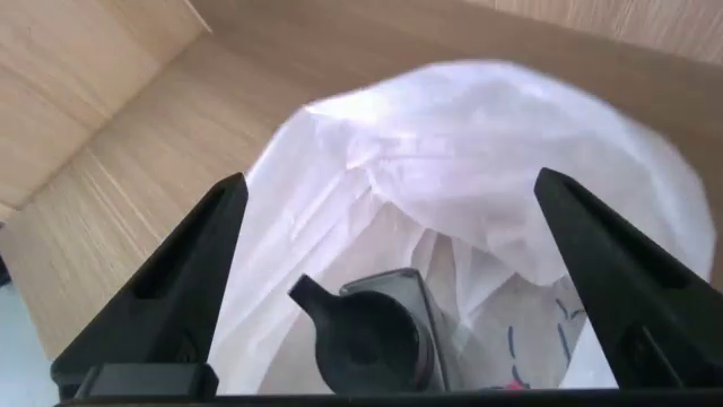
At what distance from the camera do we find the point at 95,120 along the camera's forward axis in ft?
1.347

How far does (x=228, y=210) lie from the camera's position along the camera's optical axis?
0.339ft

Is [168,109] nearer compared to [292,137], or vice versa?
[292,137]

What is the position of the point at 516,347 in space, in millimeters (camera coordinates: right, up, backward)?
(82, -76, -194)

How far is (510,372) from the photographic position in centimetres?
19.1

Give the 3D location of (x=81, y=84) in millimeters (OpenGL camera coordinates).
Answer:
(-293, 126, -385)

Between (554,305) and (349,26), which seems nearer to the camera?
(554,305)

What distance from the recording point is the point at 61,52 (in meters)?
0.361

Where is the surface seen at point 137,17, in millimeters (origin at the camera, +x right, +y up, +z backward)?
(-236, 197, -388)

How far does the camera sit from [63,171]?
401mm

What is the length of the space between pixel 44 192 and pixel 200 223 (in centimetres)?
42.2

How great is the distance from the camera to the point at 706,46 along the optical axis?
241 mm

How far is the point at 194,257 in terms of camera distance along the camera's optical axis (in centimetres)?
8.5

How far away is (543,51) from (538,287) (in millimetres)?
197

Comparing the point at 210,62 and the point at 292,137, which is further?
the point at 210,62

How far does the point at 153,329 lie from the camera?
2.68 inches

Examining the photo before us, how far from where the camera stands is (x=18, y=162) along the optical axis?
38.1 cm

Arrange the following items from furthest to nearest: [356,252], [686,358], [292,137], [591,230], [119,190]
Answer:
[119,190], [356,252], [292,137], [591,230], [686,358]

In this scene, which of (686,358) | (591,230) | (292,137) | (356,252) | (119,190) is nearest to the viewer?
(686,358)

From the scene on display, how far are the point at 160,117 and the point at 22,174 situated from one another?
157 mm

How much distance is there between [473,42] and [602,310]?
0.286m

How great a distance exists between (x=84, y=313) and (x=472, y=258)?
30.8 cm

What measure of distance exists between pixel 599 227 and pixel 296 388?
7.68 inches
